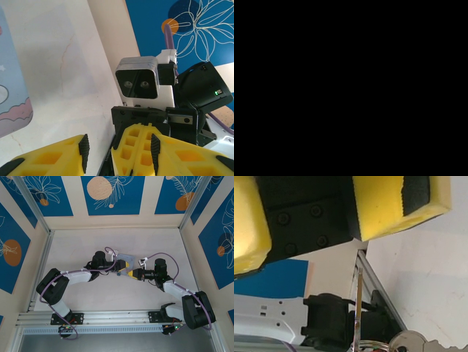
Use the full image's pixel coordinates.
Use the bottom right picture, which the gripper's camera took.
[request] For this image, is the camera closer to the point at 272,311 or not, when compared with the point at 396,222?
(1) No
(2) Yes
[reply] (1) No
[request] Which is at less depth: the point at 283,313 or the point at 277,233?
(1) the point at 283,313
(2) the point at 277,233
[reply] (2) the point at 277,233
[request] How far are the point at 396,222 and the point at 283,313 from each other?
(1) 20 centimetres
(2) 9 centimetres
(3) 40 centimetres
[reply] (3) 40 centimetres
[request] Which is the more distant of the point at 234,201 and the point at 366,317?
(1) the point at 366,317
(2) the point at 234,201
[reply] (1) the point at 366,317
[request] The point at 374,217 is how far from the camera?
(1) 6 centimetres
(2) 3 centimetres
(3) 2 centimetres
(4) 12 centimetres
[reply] (4) 12 centimetres
